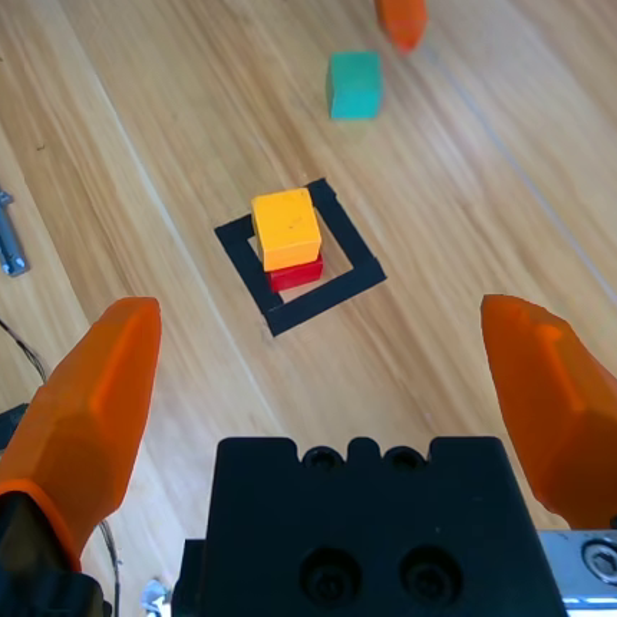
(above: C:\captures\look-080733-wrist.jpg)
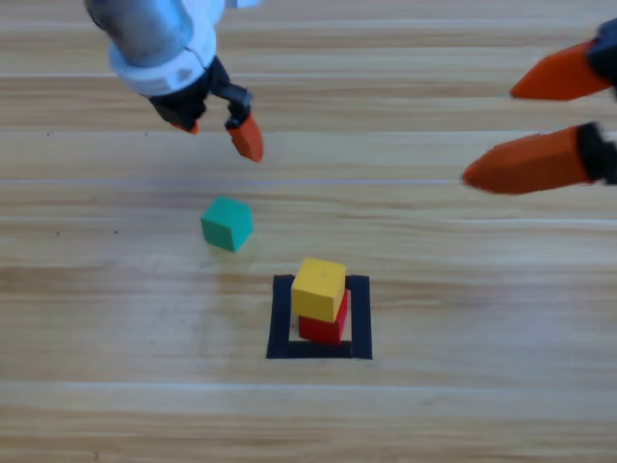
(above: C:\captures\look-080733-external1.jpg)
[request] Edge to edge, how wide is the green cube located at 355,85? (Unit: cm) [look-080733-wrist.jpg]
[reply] 4.6 centimetres.
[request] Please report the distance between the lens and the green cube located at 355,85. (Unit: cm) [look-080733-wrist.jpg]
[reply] 45.9 centimetres.
